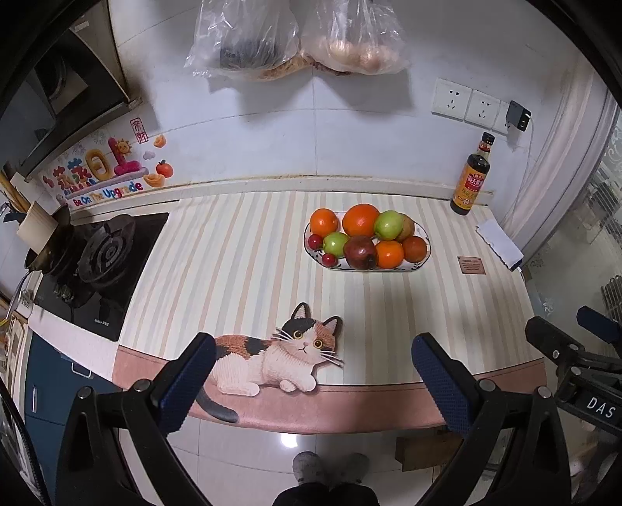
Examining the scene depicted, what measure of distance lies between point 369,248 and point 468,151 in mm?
410

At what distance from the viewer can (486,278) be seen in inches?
17.92

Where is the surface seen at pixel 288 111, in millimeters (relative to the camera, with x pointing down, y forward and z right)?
(-336, 445, -54)

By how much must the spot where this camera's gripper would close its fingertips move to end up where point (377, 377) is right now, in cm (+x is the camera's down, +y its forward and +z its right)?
(15.7, 23.0, 11.0)

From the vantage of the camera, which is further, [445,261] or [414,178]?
[414,178]

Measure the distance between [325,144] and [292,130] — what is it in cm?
8.4

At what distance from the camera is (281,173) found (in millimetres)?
595

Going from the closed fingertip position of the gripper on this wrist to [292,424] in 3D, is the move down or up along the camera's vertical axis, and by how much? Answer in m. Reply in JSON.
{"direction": "down", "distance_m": 0.224}

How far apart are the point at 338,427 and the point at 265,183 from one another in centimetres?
58.6

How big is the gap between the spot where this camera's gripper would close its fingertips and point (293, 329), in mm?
301

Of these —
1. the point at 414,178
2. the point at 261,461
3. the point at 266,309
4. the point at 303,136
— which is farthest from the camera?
the point at 261,461

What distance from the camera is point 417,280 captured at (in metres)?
0.46

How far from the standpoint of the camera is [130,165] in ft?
1.74

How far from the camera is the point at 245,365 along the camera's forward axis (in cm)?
38.0

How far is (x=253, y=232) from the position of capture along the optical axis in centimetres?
55.1

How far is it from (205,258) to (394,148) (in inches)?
20.58

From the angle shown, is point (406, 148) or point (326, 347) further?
point (406, 148)

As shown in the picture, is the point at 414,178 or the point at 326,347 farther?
the point at 414,178

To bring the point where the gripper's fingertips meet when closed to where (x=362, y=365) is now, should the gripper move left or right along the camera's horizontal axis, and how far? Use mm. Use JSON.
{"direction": "right", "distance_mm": 85}

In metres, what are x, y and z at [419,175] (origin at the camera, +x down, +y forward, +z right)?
(-0.239, 0.568, 0.288)

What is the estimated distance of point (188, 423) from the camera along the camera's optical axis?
0.91 meters

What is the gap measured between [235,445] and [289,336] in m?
0.93

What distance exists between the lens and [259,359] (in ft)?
1.27

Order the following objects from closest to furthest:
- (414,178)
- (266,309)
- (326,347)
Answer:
(326,347) < (266,309) < (414,178)

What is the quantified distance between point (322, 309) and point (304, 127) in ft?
1.31

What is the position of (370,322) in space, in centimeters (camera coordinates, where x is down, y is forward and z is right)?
(10.7, 41.9, 10.5)

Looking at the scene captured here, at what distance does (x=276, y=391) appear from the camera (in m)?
0.35
